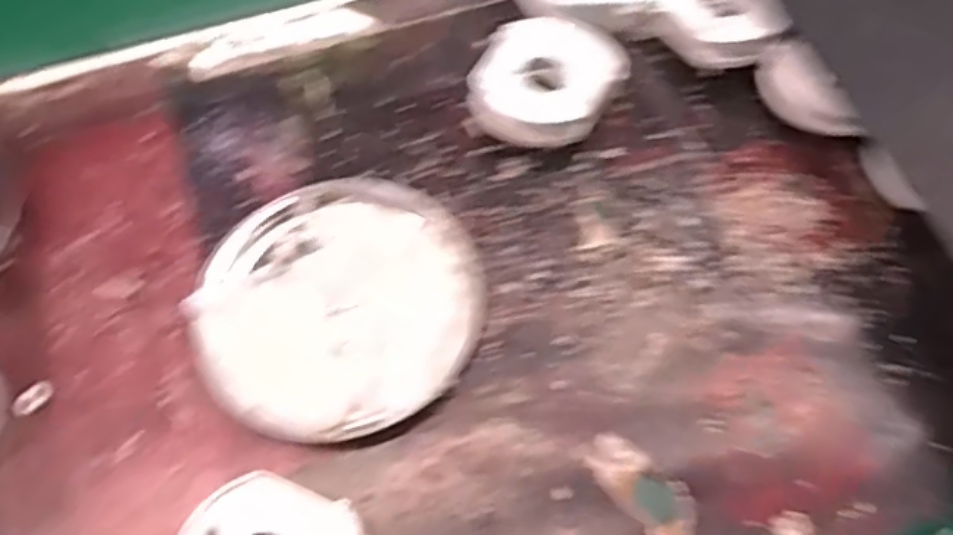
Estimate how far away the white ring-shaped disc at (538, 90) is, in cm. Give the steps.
Edge pixels: (466, 77), (628, 77)
Real size ≈ 8.5 cm
Apparent size = 628 - 466 = 162 px
Focal length ≈ 820 px
Distance from the camera = focal length · real size / apparent size = 820 · 8.5 / 162 = 43.0 cm
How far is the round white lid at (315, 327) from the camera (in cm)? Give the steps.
Edge pixels: (181, 304), (487, 304)
Real size ≈ 14.3 cm
Apparent size = 487 - 181 = 306 px
Distance from the camera = focal length · real size / apparent size = 820 · 14.3 / 306 = 38.3 cm
